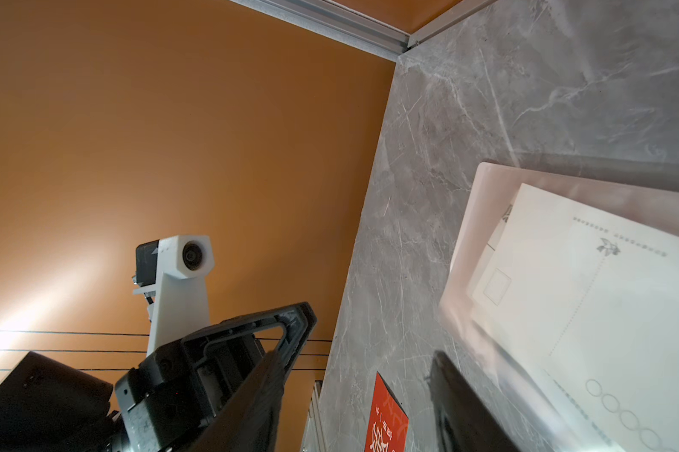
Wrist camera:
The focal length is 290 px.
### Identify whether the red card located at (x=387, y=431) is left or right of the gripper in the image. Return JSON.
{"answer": "right"}

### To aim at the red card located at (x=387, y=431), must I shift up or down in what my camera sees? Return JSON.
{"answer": "down"}

